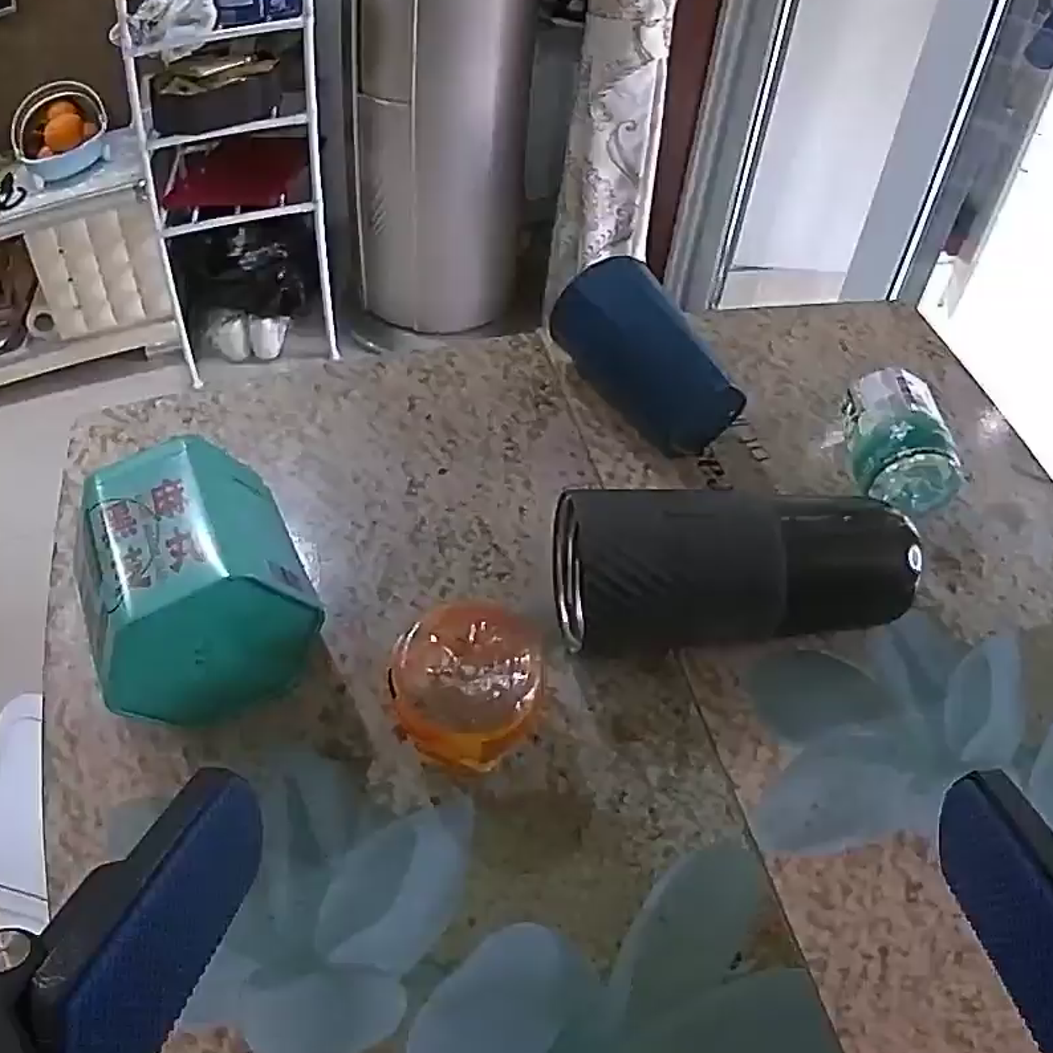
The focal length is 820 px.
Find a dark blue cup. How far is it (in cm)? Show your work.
Pixel: (618, 329)
Opposite edges: (578, 276), (710, 442)
Size in pixels = sqrt((710 - 578)^2 + (442 - 276)^2) = 212 px
Actual size ≈ 12.9 cm
Distance = focal length * actual size / size in pixels = 820 * 12.9 / 212 = 49.9 cm
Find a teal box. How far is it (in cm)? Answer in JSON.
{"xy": [199, 598], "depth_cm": 28.7}
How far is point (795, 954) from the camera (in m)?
0.32
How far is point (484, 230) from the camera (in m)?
1.51
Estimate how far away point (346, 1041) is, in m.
0.27
